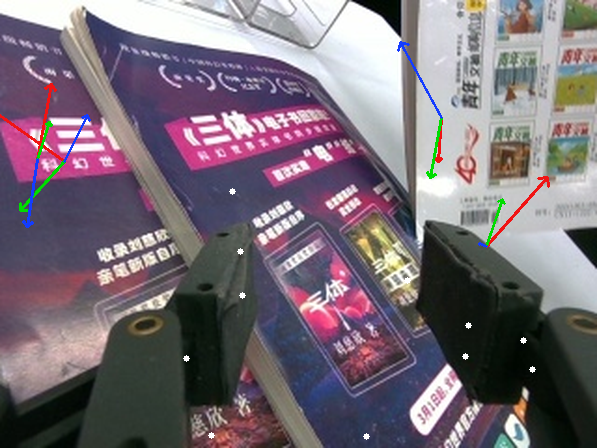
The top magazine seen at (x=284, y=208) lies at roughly 6.8 inches from the camera.
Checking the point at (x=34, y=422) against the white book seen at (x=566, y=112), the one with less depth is the point at (x=34, y=422).
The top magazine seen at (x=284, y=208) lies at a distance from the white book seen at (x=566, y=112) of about 6.7 inches.
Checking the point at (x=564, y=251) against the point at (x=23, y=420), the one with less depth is the point at (x=23, y=420).
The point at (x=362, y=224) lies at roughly 7.8 inches from the camera.
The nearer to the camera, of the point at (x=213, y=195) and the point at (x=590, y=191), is the point at (x=213, y=195).
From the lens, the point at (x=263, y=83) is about 8.9 inches away.
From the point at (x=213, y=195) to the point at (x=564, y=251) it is 16.9 inches.
